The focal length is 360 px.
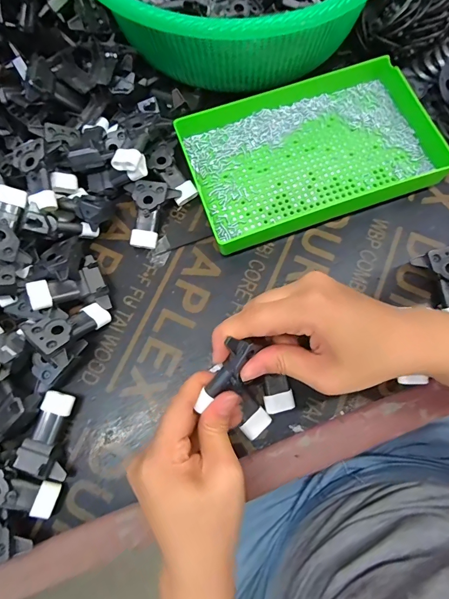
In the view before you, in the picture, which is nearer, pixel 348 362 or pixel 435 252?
pixel 348 362

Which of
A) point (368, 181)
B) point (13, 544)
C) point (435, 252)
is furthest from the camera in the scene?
point (368, 181)

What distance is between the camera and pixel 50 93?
0.360m

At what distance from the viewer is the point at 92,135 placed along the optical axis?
367 millimetres

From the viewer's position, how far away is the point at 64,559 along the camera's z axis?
0.952ft

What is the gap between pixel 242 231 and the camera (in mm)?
350

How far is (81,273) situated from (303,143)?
26.2cm

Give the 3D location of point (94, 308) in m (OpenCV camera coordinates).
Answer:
(-0.120, 0.008, 0.336)

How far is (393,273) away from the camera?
34.7 centimetres

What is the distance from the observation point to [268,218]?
1.159ft

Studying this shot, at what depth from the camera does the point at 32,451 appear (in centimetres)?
30.3

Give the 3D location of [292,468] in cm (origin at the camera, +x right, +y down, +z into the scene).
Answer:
(5.7, 13.9, 29.9)

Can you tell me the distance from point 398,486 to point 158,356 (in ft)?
0.910

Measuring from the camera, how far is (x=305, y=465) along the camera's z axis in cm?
30.0

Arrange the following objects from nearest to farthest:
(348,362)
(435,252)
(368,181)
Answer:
(348,362)
(435,252)
(368,181)

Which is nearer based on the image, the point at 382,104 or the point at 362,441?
the point at 362,441

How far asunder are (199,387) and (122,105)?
1.016 ft

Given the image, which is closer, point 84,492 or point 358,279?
point 84,492

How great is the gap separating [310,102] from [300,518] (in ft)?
1.585

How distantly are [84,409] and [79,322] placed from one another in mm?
79

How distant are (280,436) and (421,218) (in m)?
0.258

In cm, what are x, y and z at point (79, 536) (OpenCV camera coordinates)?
(-11.6, 19.1, 30.0)

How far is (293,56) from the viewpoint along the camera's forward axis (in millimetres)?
337
